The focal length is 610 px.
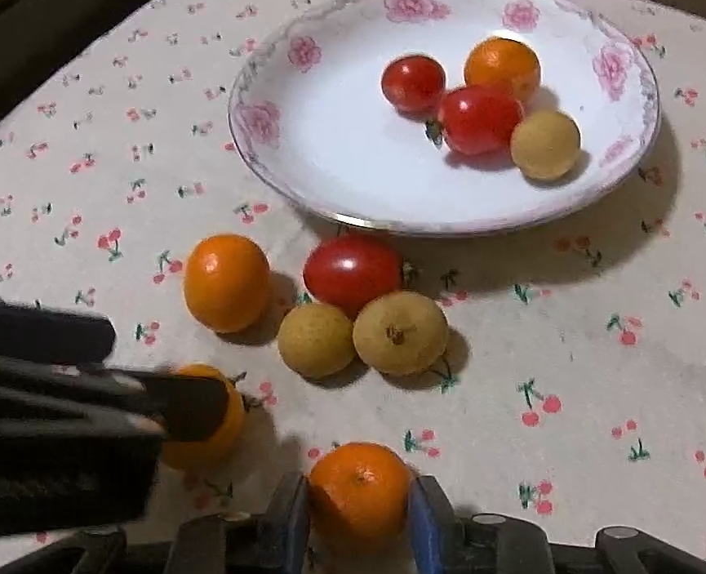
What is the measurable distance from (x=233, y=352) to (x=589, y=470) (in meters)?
0.13

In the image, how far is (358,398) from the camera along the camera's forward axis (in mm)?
206

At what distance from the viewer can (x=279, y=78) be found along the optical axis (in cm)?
28.2

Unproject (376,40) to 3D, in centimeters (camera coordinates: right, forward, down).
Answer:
(1.2, 30.4, -13.1)

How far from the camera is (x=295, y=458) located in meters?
0.20

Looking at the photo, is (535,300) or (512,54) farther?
(512,54)

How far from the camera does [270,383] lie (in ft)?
0.70

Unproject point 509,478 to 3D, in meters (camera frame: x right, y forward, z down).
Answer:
(0.050, 0.181, 0.060)

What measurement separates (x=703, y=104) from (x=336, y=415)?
23.7 cm

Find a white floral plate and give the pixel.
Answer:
(269,173)

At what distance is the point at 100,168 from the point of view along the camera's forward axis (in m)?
0.30

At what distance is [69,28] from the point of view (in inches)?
15.87

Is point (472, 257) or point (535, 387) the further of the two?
point (472, 257)

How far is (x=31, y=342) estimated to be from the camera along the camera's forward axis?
0.17 metres

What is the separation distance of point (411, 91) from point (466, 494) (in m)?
0.17

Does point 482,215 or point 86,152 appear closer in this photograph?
point 482,215

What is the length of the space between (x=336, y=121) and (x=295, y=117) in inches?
0.77

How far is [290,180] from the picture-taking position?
236 mm
